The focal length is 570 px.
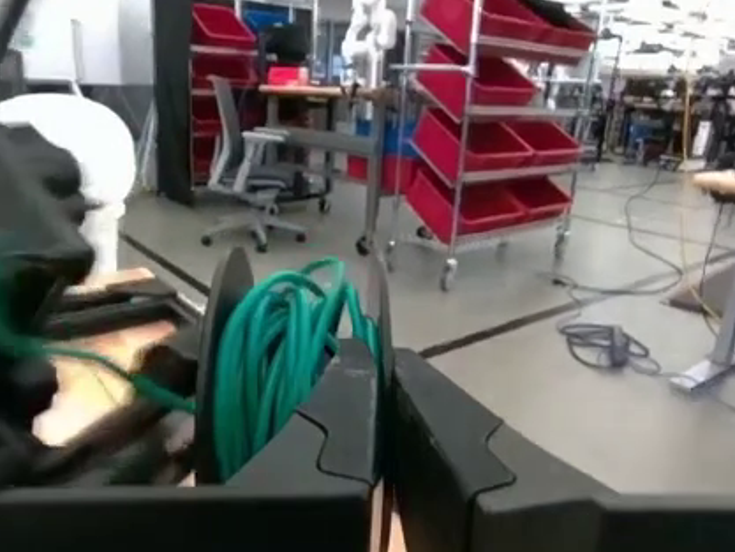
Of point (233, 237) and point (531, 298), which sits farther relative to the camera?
point (233, 237)

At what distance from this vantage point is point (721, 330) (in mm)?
2377

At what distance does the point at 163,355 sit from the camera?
0.500 feet

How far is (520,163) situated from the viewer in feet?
10.545

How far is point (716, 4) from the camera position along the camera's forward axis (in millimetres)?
5085

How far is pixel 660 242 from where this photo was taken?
4.094m

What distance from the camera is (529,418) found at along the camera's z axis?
1.935 m

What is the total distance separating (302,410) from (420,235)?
335.9cm

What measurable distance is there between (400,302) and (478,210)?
0.738 meters

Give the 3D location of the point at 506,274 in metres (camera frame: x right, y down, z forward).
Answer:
(0.800, -0.011, 3.381)

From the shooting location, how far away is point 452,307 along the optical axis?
2839mm

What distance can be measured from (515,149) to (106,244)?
2.281m

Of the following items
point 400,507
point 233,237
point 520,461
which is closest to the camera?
point 520,461

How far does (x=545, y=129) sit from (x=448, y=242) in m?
1.053

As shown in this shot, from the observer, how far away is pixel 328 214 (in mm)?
4367

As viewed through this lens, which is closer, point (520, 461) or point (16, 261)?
point (520, 461)

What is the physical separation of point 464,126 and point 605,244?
5.887ft

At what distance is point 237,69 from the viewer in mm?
4145

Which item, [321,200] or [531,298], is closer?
[531,298]

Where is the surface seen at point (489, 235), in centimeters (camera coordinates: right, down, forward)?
(66.6, -22.6, 322.3)

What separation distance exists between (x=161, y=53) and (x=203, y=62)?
40.2 cm

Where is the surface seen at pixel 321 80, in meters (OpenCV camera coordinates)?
(-0.317, -1.323, 3.826)

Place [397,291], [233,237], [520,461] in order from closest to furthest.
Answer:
[520,461]
[397,291]
[233,237]
